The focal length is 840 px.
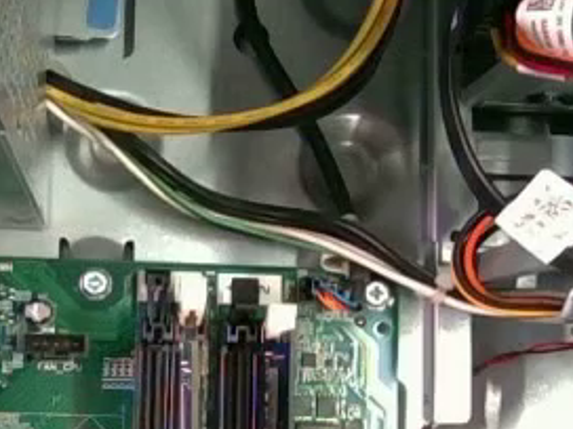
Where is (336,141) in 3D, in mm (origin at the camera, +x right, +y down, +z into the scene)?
(13, -19, 239)

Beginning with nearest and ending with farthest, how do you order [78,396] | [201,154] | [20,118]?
[20,118], [78,396], [201,154]

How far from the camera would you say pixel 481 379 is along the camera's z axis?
24.0cm

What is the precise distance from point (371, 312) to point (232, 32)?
3.39 inches

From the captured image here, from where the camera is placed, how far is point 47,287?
206mm

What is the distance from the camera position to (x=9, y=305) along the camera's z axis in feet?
0.665

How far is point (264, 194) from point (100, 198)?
0.146 feet

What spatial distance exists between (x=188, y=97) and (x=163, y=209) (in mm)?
32

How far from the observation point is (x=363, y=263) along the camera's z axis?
0.707 feet

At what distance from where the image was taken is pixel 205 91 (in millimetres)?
235

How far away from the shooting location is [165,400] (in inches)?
8.02

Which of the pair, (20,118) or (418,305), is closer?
(20,118)

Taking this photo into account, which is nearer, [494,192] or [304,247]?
[494,192]

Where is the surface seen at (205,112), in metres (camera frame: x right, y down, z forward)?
(-0.023, -0.028, 0.233)

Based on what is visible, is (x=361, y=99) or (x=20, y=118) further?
(x=361, y=99)

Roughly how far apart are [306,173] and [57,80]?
0.072 metres

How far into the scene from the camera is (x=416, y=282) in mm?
214

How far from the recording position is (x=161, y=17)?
236 mm

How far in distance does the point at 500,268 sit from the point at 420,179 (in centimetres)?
4.7

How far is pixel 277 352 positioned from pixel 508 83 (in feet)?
0.303

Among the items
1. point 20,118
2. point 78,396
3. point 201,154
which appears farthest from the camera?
point 201,154

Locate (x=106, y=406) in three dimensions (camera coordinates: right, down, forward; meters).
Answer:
(-0.045, 0.048, 0.203)

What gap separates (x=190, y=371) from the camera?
0.673ft
